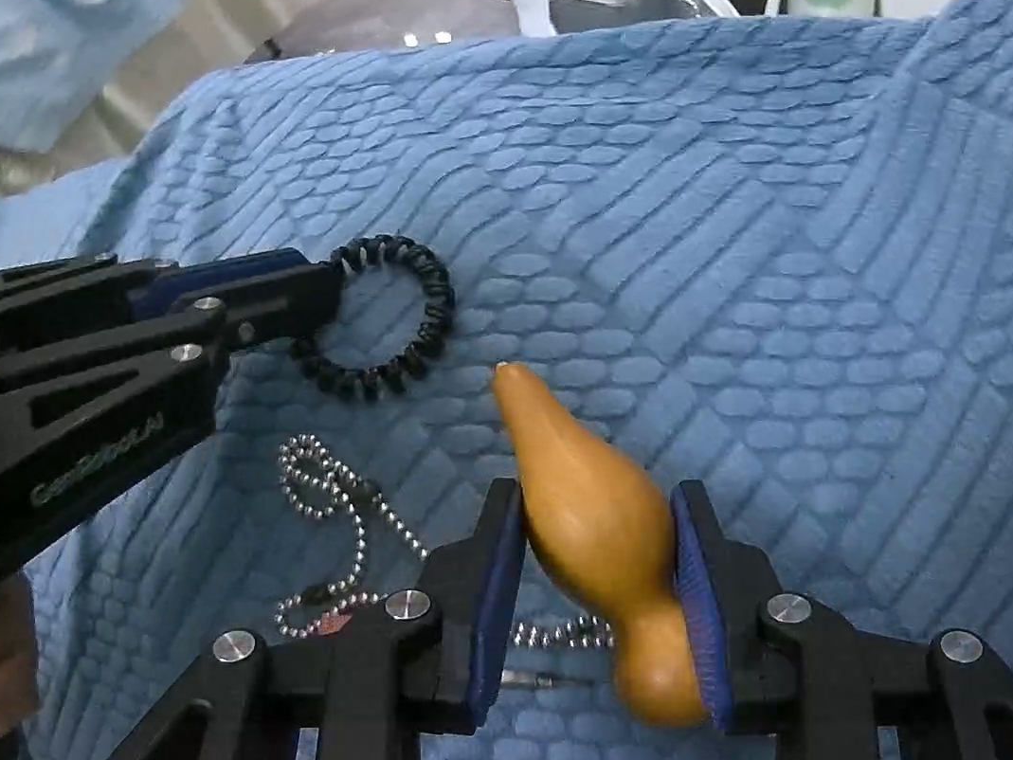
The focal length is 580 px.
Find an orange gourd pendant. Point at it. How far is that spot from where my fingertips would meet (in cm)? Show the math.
Where the fingertips would meet: pixel (594, 506), depth ≈ 12.9 cm
Orange gourd pendant: pixel (596, 520), depth ≈ 10.3 cm
Ahead = object depth − fingertip depth = 10.3 − 12.9 = -2.6 cm
Right of the fingertips ≈ 0.0 cm
Down from the fingertips ≈ -0.5 cm
Total distance = √(ahead² + right² + down²) = √((-2.6)² + 0.0² + (-0.5)²) = 2.6 cm
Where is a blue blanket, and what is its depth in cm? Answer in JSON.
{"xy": [928, 302], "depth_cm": 13.9}
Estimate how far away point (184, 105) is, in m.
0.216
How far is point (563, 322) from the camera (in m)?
0.160
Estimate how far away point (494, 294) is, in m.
0.164
